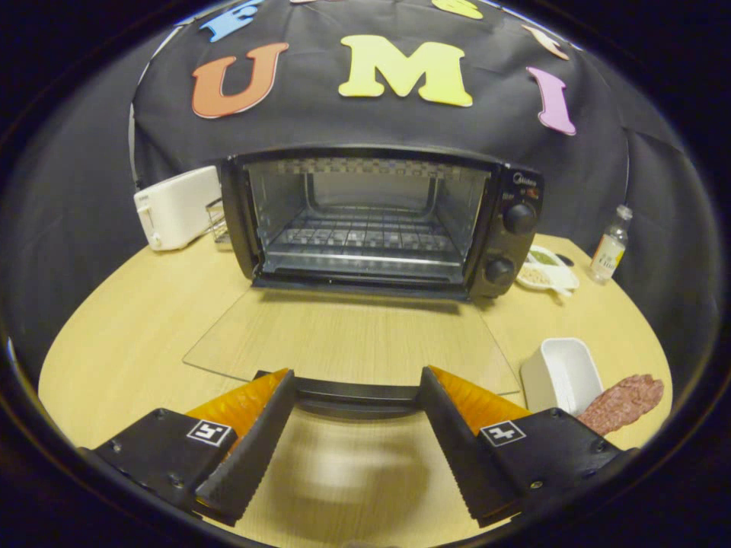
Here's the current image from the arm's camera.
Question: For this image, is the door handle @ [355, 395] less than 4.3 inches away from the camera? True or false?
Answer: False

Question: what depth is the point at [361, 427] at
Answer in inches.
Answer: 5.9 inches

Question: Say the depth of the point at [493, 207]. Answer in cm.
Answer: 20.9 centimeters

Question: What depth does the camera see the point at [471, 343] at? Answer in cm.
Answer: 23.3 centimeters

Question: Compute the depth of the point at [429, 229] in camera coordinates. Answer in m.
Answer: 0.375 meters

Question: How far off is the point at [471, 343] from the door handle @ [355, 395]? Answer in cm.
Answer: 14.8 centimeters

